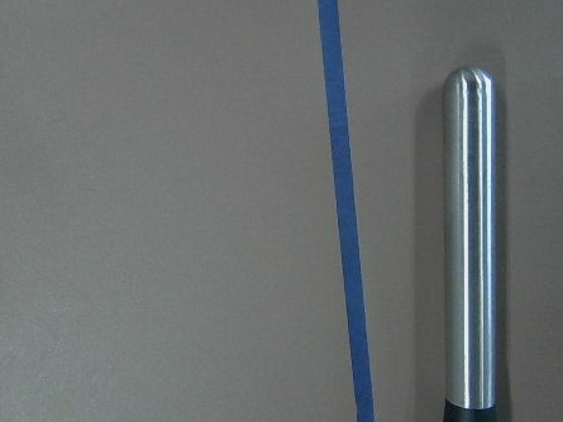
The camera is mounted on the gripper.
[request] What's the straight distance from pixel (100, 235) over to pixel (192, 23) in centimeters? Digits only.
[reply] 12.3
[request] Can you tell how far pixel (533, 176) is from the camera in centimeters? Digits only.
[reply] 31.1
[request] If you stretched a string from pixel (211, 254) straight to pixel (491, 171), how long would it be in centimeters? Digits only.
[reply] 15.0
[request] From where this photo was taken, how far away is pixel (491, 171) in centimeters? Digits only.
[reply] 29.5
